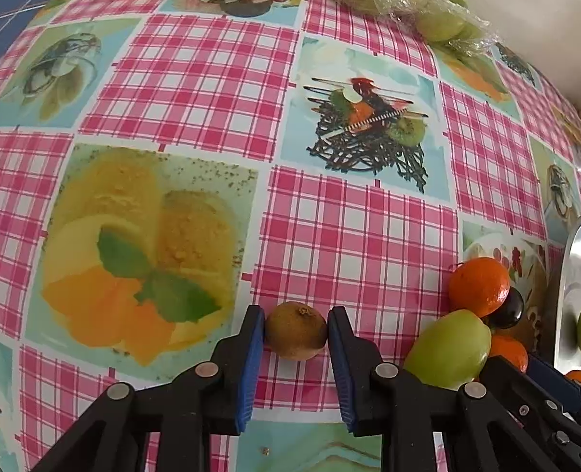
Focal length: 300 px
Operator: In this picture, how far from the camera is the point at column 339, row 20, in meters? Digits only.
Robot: 0.206
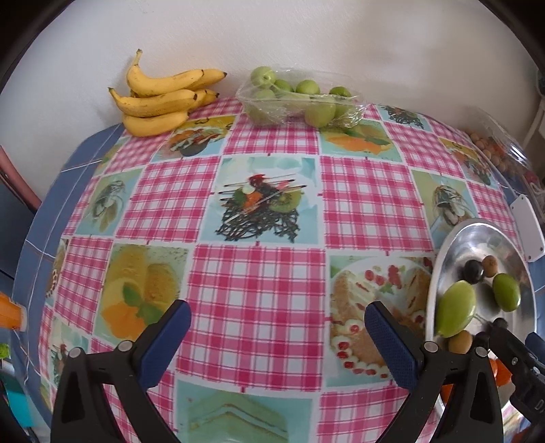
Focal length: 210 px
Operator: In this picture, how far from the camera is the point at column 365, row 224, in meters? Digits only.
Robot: 0.198
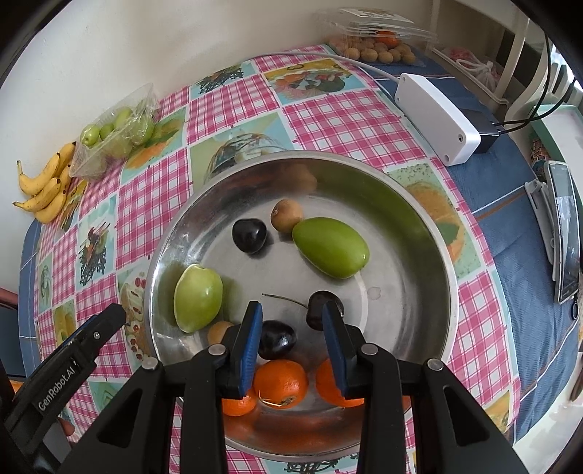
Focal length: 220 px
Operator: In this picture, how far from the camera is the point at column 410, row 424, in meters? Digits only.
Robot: 0.121
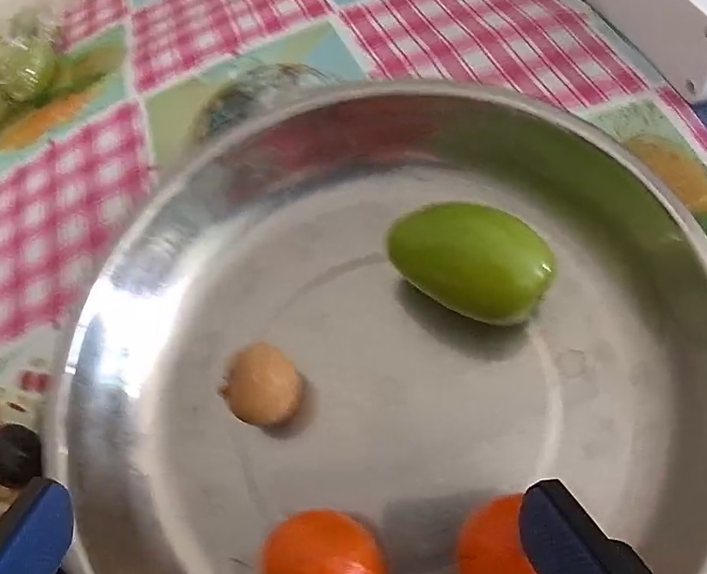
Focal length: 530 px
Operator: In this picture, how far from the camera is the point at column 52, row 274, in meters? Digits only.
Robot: 0.232
